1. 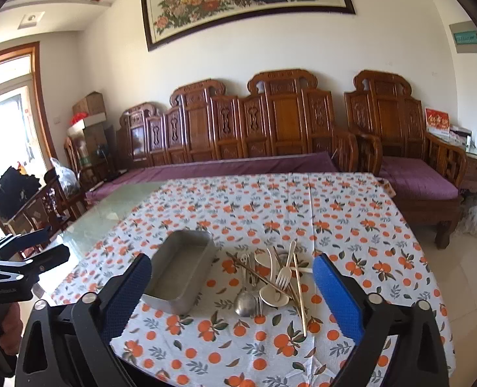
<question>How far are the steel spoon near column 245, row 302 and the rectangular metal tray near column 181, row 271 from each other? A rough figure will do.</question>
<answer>approx. 0.18 metres</answer>
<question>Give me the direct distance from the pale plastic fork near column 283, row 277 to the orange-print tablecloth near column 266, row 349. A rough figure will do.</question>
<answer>approx. 0.14 metres</answer>
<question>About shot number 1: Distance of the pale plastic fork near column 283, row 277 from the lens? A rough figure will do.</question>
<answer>approx. 0.35 metres</answer>
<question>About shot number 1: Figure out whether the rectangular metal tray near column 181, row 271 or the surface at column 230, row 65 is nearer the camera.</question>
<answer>the rectangular metal tray near column 181, row 271</answer>
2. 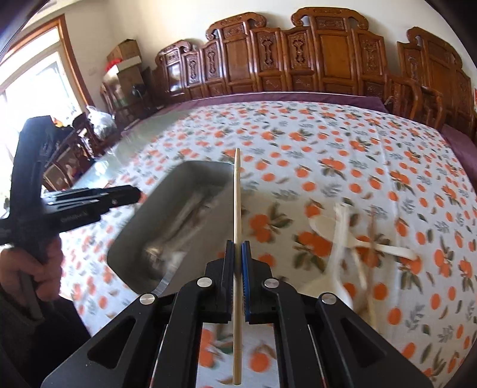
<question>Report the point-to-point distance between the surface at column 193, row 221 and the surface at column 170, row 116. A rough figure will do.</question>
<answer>approx. 0.72 metres</answer>
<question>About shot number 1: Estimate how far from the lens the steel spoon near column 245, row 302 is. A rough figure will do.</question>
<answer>approx. 0.34 metres</answer>
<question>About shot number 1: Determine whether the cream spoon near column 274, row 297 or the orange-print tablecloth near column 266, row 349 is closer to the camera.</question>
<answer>the orange-print tablecloth</answer>
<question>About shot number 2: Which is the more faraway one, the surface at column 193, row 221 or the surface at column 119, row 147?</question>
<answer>the surface at column 119, row 147</answer>
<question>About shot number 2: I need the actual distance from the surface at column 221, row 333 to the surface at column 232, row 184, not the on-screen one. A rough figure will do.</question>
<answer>approx. 0.18 metres</answer>
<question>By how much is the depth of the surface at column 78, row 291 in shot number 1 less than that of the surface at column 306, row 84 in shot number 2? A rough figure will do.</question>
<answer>0.59 metres</answer>
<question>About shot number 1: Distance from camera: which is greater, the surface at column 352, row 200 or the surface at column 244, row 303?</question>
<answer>the surface at column 352, row 200</answer>
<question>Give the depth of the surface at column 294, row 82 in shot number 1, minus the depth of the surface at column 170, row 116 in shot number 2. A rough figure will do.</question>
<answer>0.48 metres</answer>
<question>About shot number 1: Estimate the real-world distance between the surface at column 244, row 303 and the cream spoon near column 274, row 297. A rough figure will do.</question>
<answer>approx. 0.06 metres</answer>
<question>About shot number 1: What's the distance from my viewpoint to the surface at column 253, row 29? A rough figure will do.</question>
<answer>approx. 1.17 metres</answer>
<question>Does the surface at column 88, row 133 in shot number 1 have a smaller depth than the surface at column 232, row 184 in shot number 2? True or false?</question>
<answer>false</answer>
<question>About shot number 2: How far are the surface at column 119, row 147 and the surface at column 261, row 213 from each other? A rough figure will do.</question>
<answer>approx. 0.79 metres</answer>
